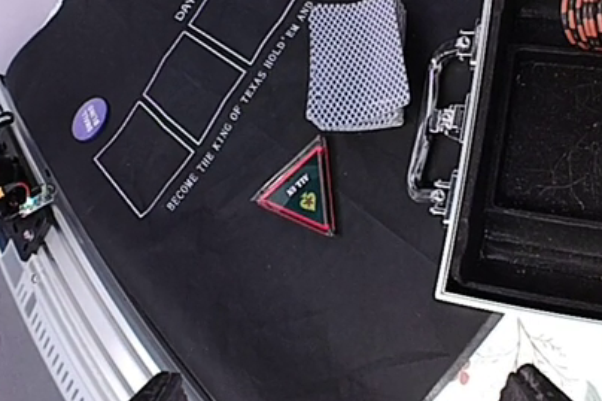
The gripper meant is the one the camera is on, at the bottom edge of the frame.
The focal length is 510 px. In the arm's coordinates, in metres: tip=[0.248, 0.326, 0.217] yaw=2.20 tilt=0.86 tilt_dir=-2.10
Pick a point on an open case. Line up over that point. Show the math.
Open case: at (559, 133)
Going straight down, the gripper lands at: (496, 330)
Error right in the image ≈ 0.049 m
Error up in the image ≈ 0.109 m
Image right, in the arm's axes = (cos(yaw), sin(yaw)) = (cos(2.20), sin(2.20)) = (-0.589, 0.808)
Image up, in the arm's axes = (-sin(yaw), cos(yaw)) = (-0.808, -0.589)
Move = error right × image right + error up × image up = 0.049 × (-0.589, 0.808) + 0.109 × (-0.808, -0.589) = (-0.117, -0.025) m
New position = tip + move = (0.248, 0.326) + (-0.117, -0.025) = (0.131, 0.301) m
Length of the move = √((-0.117)² + (-0.025)²) = 0.120 m
Lined up before moving (within 0.02 m)? 0.120 ≥ 0.02, so no
